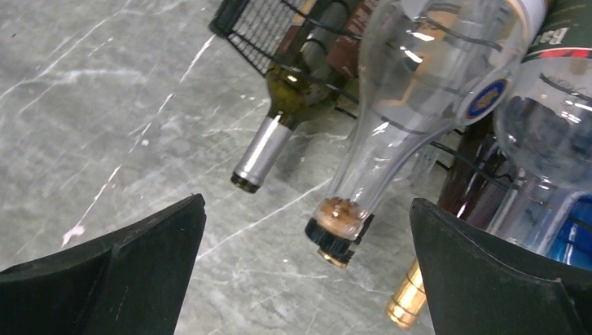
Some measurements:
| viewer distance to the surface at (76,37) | 16.6 inches |
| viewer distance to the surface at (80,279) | 3.0 inches |
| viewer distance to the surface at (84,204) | 16.4 inches |
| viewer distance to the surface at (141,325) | 4.0 inches |
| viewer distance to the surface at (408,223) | 13.9 inches |
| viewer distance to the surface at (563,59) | 6.6 inches |
